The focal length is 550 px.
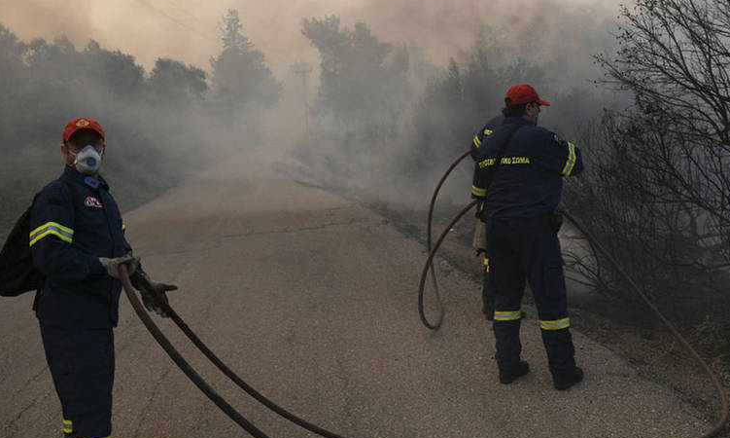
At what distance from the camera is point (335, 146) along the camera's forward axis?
1643 inches

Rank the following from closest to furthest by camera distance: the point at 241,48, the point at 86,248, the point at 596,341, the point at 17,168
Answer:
the point at 86,248
the point at 596,341
the point at 17,168
the point at 241,48

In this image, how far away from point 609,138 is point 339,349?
3.61 metres

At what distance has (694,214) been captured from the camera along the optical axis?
20.3 feet

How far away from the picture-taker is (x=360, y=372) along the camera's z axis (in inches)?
163

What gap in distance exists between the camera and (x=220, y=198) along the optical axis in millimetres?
18064

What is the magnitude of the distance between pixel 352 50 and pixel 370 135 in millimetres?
23661

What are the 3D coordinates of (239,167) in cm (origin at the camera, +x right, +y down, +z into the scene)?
(-756, -307, 3333)

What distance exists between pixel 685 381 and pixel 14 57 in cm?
4685

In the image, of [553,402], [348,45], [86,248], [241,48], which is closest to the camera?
[86,248]

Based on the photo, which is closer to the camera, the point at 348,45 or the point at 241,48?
the point at 348,45

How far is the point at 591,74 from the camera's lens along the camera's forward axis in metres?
17.9

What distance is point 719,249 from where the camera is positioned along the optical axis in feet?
18.0

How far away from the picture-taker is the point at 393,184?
2059 centimetres

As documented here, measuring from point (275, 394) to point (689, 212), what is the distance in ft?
14.5

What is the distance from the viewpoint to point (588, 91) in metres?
15.0

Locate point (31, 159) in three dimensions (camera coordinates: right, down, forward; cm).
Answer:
(-1528, -274, 2528)

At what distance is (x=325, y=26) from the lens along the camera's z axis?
172 ft

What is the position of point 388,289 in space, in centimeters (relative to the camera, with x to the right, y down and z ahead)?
(27, 81, 633)

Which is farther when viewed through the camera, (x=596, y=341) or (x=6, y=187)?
(x=6, y=187)

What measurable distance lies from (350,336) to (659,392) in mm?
2429

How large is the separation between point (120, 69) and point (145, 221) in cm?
2906

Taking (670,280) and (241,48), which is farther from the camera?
(241,48)
